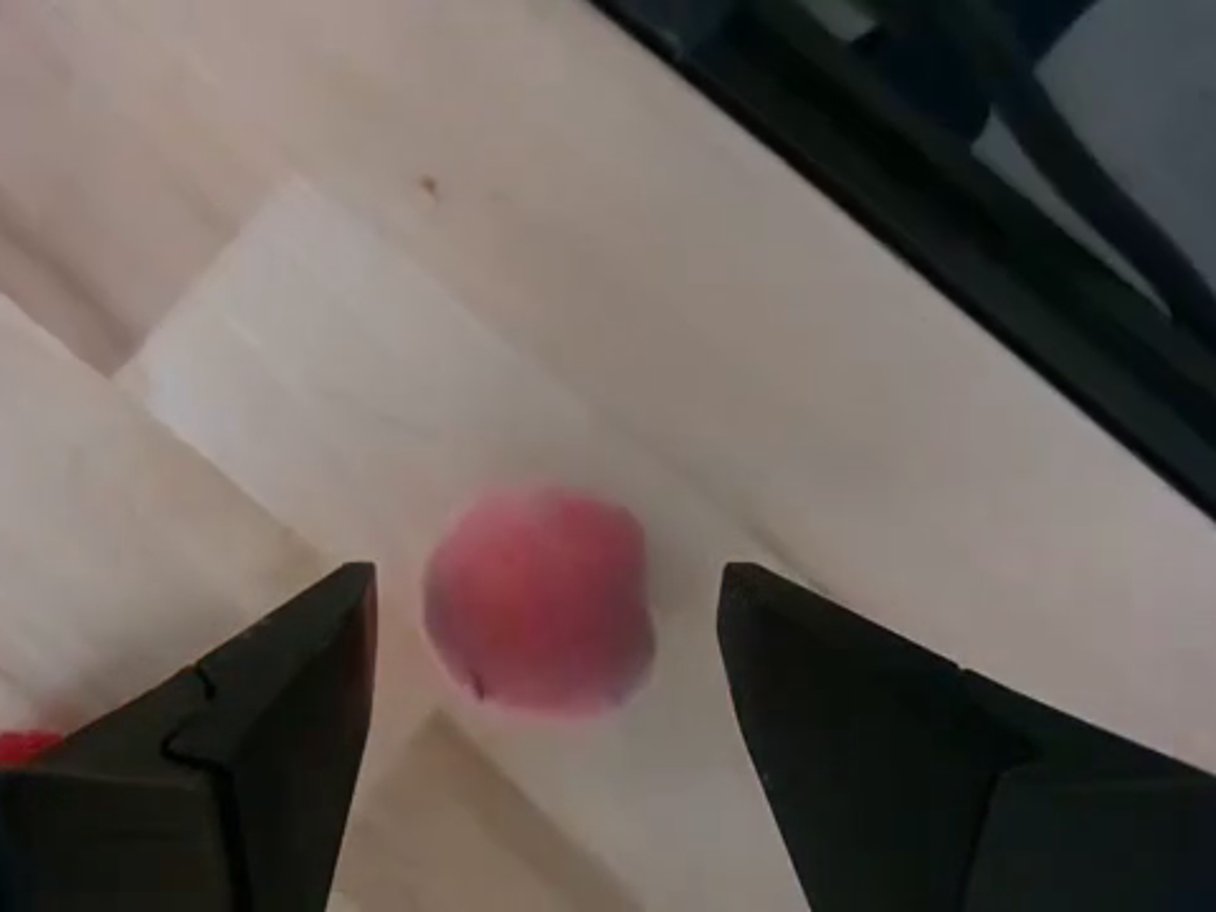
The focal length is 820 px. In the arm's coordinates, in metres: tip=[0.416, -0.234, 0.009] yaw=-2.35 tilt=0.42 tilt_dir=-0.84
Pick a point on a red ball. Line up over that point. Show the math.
Red ball: pixel (538, 566)
Where the gripper would land: (554, 597)
Offset right in the picture: about -0.003 m
Offset up in the picture: about 0.004 m
Picture right, in the arm's axes = (cos(yaw), sin(yaw)) = (cos(-2.35), sin(-2.35)) = (-0.703, -0.711)
Picture up, in the arm's axes = (-sin(yaw), cos(yaw)) = (0.711, -0.703)
Move = offset right * picture right + offset up * picture up = -0.003 * (-0.703, -0.711) + 0.004 * (0.711, -0.703) = (0.005, -0.001) m
New position = tip + move = (0.416, -0.234) + (0.005, -0.001) = (0.421, -0.235) m
Distance to move = sqrt(0.005^2 + (-0.001)^2) = 0.005 m
Already lined up (within 0.02 m)? 0.005 < 0.02, so yes
